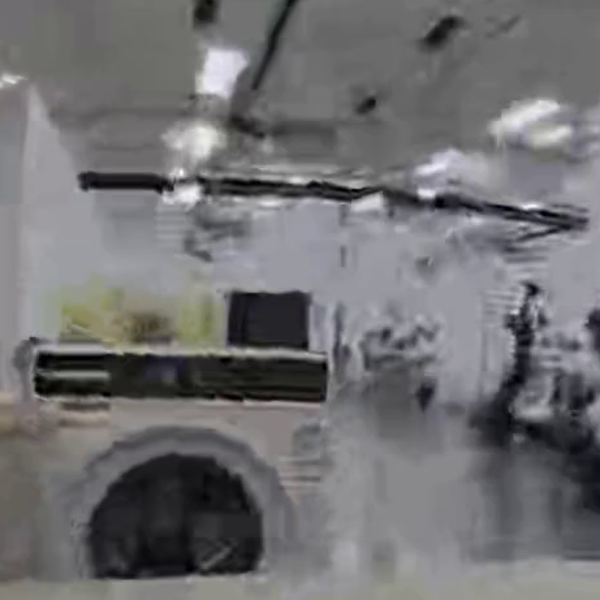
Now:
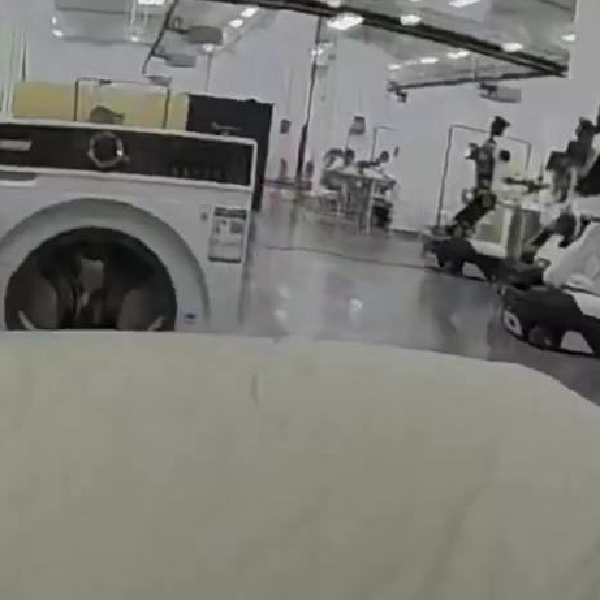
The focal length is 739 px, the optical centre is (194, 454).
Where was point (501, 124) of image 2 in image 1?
[532, 287]
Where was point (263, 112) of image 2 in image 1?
[301, 303]
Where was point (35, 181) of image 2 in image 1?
[114, 412]
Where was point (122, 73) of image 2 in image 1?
[163, 274]
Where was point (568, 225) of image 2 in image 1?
out of view
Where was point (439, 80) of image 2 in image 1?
[465, 249]
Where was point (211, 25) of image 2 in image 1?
[239, 218]
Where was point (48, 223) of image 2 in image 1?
[130, 453]
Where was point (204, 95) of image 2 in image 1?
[244, 291]
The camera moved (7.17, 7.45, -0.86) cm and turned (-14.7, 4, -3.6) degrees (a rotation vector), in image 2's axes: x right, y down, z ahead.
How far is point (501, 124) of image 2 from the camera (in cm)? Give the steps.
In image 1: (532, 287)
Lens distortion: too large to triangulate
Depth ≈ 597.8 cm
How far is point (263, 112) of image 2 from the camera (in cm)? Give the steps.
In image 1: (301, 303)
Lens distortion: too large to triangulate
Depth ≈ 721.2 cm
